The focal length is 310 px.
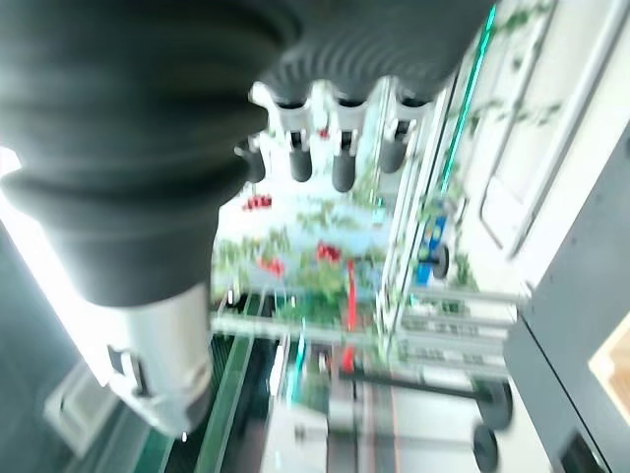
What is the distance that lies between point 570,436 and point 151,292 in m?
0.802

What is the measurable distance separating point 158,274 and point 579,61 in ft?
6.382

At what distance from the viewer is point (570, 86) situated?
1368mm

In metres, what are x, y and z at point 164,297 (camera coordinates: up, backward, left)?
(-0.011, -0.073, 0.032)

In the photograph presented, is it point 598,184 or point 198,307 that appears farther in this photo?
point 598,184

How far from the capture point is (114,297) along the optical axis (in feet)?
0.227

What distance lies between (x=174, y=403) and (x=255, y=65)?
0.086m

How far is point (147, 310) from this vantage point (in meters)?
0.072

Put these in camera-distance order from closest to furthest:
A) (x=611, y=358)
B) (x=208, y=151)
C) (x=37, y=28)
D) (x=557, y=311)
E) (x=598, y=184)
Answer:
(x=37, y=28), (x=208, y=151), (x=611, y=358), (x=598, y=184), (x=557, y=311)

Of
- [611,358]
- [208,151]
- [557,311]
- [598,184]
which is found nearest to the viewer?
[208,151]

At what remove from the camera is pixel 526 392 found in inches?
27.53

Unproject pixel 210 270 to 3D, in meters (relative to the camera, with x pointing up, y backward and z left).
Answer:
(-0.005, -0.082, 0.024)

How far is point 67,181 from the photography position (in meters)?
0.056

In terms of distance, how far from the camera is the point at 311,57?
0.077 meters

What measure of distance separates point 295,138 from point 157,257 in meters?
0.110

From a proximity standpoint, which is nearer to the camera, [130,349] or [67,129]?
[67,129]

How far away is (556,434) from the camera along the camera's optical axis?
60.1 centimetres

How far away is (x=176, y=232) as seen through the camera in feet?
0.216

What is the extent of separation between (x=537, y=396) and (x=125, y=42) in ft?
2.895

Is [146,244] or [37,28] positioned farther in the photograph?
[146,244]

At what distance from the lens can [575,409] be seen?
0.564m

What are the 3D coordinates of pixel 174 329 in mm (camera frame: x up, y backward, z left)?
(-19, -78, 31)

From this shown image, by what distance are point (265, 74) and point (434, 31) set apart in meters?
0.039
